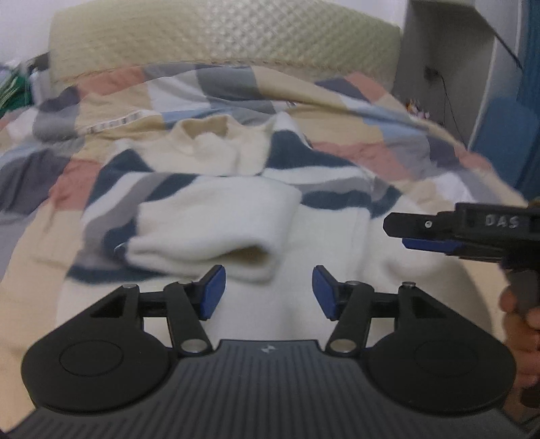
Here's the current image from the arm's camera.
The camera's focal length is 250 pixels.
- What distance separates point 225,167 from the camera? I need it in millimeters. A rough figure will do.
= 410
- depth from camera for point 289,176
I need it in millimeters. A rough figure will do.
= 382
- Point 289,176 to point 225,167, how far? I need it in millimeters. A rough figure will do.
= 108
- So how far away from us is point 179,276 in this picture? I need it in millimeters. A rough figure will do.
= 227
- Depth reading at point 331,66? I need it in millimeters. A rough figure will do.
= 1078
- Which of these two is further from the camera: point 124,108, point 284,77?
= point 284,77
